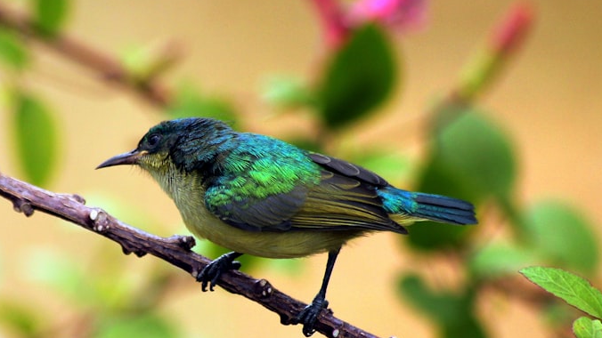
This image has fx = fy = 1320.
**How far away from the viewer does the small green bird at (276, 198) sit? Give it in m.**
0.33

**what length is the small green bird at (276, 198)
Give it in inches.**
4

